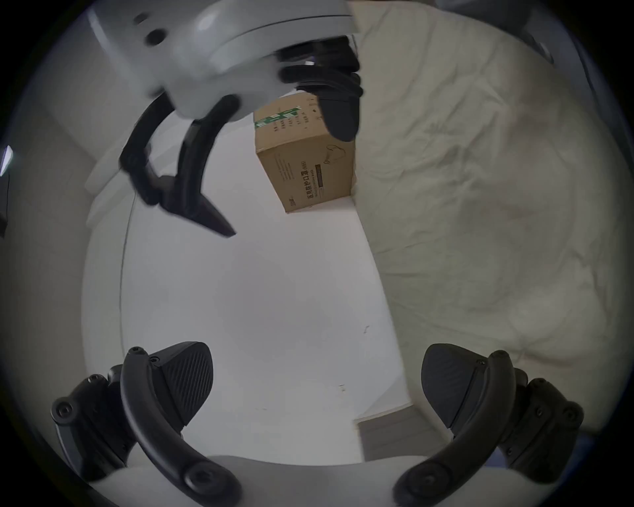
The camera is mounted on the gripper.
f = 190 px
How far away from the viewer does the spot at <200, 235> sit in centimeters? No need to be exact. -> About 136 cm
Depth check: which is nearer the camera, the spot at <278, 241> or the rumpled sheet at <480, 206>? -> The rumpled sheet at <480, 206>
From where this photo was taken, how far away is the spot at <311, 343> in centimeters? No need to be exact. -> About 106 cm
